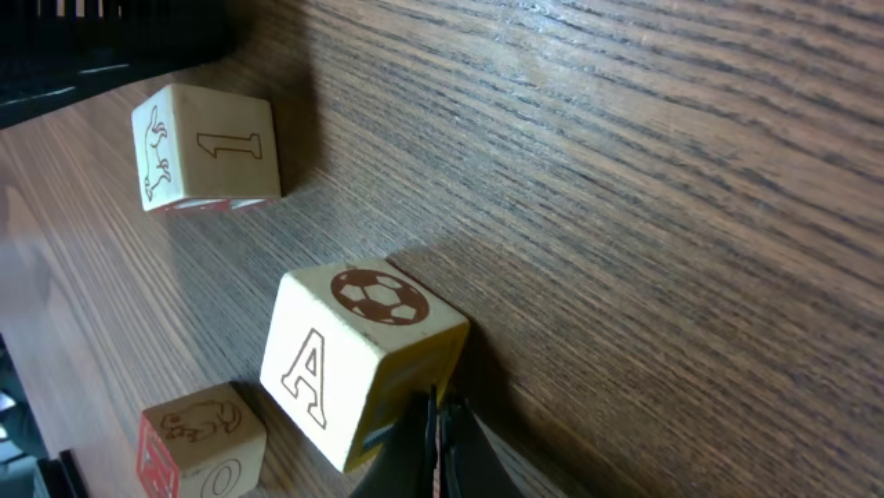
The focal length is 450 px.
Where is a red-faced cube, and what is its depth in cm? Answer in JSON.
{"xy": [200, 443], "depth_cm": 14.3}
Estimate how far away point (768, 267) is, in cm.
6.7
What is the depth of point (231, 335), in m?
0.166
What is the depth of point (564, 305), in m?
0.087
